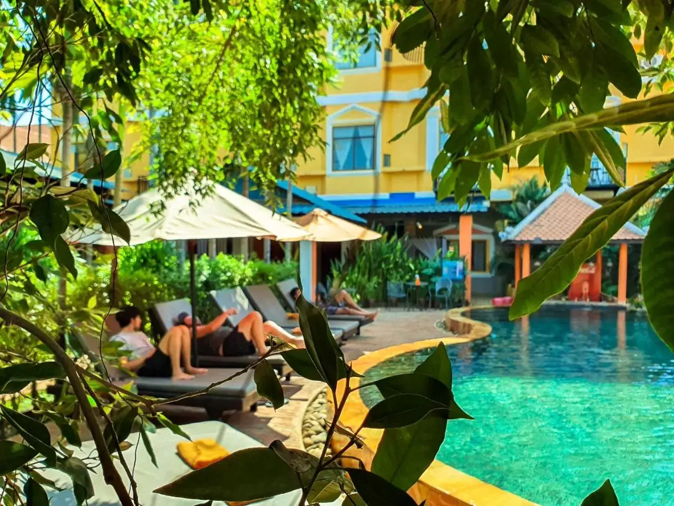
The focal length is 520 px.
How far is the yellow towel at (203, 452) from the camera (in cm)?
234.8
